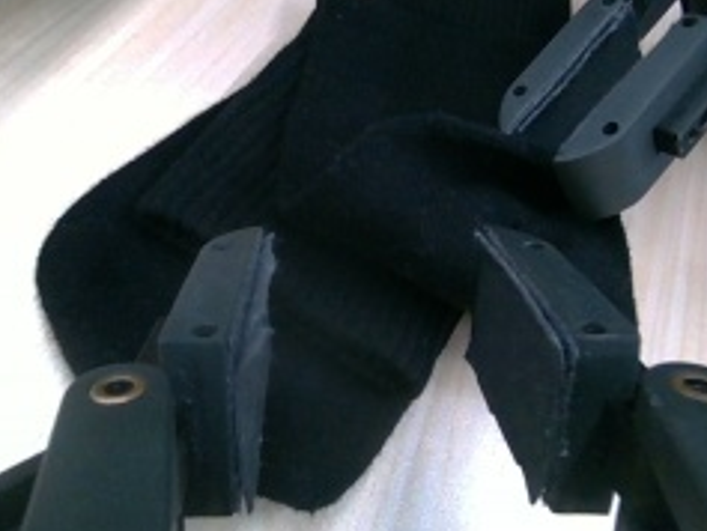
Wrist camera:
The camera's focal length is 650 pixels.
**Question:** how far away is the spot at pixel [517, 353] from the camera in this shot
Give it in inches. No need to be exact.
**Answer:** 3 inches

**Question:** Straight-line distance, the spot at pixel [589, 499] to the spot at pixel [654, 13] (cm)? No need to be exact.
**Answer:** 13 centimetres

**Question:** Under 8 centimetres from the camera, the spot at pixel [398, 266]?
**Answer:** no

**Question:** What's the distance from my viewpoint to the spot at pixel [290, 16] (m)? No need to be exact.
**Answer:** 0.19 metres

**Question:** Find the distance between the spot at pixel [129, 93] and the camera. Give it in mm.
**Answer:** 154 millimetres

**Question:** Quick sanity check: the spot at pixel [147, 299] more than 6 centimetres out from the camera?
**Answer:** yes

